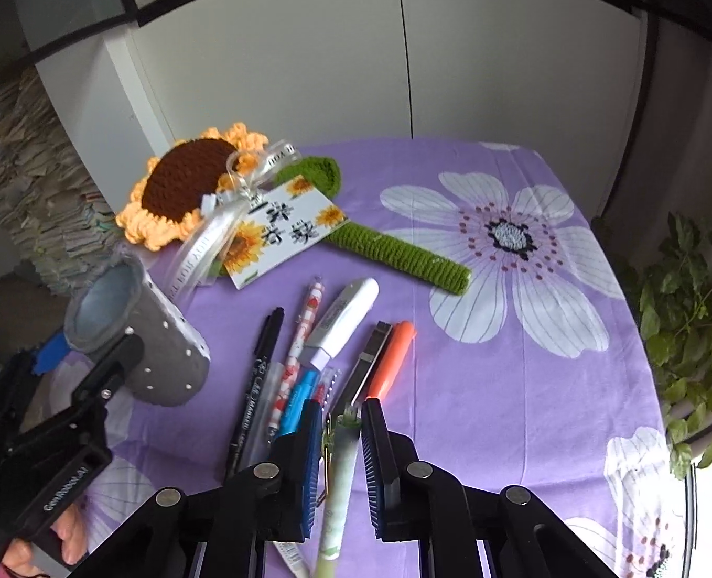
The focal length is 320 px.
1. In terms of distance from the camera, by what margin does the spot at pixel (x=347, y=570) exceed the pale green pen at (x=340, y=491)?
Roughly 0.9 inches
2. Estimate the true distance between the spot at pixel (x=385, y=219) and the spot at pixel (x=247, y=122).
Roughly 18.9 inches
3. Which is closer to where the photo was taken from, the spot at pixel (x=328, y=349) or the spot at pixel (x=393, y=256)?
The spot at pixel (x=328, y=349)
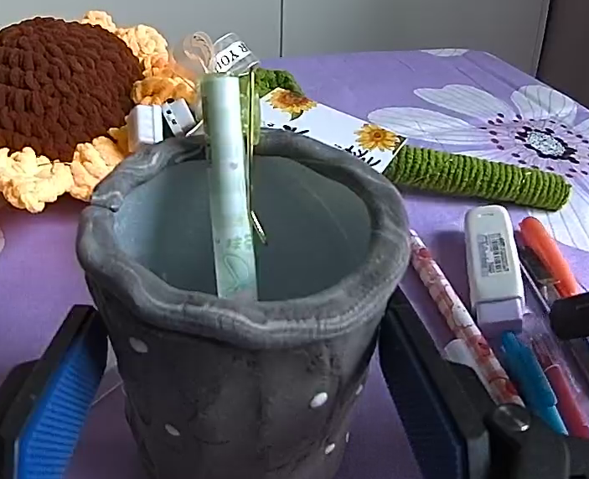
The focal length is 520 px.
4. In terms of distance from the camera, by what margin does the spot at pixel (x=302, y=9) exceed the spot at pixel (x=462, y=279)?
Roughly 16.4 inches
5. Estimate the true distance between the spot at pixel (x=301, y=390) and the spot at pixel (x=140, y=420).
Roughly 1.9 inches
6. Which is closer to where the photo was taken from, the spot at pixel (x=140, y=420) or the spot at pixel (x=448, y=302)?
The spot at pixel (x=140, y=420)
